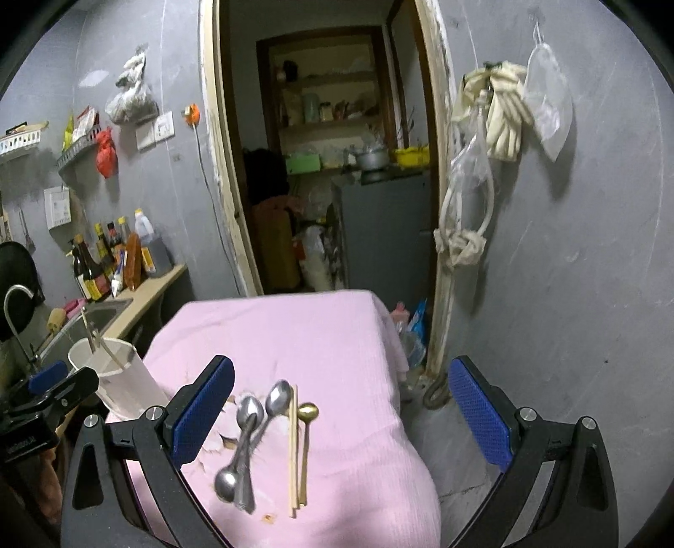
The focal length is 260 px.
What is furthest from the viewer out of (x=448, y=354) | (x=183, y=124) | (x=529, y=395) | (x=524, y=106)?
(x=448, y=354)

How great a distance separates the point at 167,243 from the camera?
79.6 cm

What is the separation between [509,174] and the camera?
545 millimetres

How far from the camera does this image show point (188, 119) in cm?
57.9

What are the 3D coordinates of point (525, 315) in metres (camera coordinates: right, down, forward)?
(0.511, 0.084, 0.573)

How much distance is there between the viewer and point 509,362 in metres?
0.649

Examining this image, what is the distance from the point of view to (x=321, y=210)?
1.980 meters

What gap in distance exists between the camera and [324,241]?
1.836 meters

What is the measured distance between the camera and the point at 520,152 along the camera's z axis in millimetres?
474

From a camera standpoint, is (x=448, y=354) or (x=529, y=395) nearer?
(x=529, y=395)

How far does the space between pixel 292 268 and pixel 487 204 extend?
4.557 ft

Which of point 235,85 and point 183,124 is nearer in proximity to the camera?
point 183,124

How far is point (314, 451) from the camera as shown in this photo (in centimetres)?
25.9

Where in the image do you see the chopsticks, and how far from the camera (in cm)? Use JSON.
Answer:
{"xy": [292, 447], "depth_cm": 26.4}

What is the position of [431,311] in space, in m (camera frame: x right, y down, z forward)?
(0.401, 0.116, 1.071)

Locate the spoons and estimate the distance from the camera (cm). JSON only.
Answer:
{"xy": [248, 429], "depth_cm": 28.4}

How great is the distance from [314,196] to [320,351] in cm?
172.6

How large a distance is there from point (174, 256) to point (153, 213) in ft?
0.601

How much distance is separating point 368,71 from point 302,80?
1.688 feet

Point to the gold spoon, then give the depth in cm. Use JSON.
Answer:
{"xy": [306, 418], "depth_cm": 30.3}
